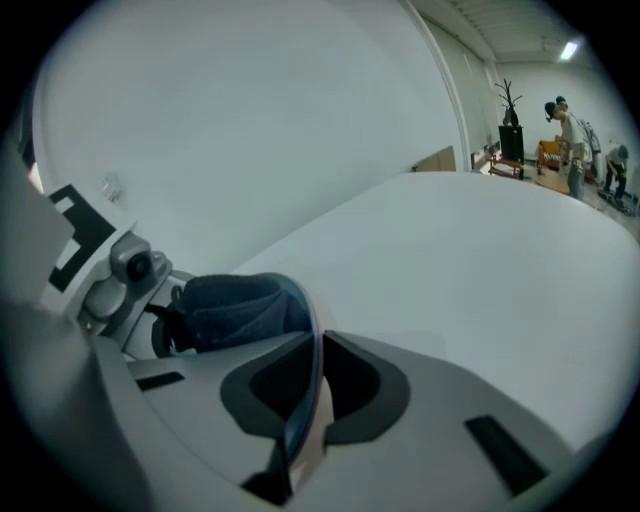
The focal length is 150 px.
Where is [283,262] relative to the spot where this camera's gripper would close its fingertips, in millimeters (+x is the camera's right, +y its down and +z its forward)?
(-79, -43, 214)

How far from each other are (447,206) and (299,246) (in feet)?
1.01

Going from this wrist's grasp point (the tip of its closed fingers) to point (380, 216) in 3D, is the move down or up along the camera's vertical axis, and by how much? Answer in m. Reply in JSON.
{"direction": "up", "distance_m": 0.137}

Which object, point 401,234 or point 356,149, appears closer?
point 401,234

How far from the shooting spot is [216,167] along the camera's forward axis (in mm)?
350

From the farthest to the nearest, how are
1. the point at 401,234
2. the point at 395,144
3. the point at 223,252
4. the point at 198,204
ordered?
the point at 395,144 → the point at 223,252 → the point at 198,204 → the point at 401,234

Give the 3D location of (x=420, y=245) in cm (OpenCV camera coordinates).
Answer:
(13.3, -1.7, 18.5)

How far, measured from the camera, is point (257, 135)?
35.9cm

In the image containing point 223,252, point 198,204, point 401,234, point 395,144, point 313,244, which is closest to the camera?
point 401,234

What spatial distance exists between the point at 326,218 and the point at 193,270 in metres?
0.48

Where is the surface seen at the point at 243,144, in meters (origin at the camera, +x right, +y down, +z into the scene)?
(-0.237, -0.337, 0.355)

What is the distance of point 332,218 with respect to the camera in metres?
0.38

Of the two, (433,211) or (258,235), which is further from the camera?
(258,235)

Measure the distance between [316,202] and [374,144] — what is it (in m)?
0.35

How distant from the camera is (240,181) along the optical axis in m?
0.40

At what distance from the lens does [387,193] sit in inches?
14.11

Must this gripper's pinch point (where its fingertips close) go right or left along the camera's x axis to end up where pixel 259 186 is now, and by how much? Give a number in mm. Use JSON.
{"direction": "left", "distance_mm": 192}

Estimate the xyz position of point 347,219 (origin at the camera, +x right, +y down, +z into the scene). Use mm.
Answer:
(56, -89, 342)

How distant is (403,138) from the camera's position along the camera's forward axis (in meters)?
0.55

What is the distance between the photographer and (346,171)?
0.52 m

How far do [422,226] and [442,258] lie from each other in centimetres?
7.6

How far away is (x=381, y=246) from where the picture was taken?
223 millimetres

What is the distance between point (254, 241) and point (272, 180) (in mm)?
209

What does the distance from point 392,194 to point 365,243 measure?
0.627ft

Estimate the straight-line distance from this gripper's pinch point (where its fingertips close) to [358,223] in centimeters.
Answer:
24.8

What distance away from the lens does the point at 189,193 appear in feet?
1.13

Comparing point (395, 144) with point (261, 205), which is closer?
point (261, 205)
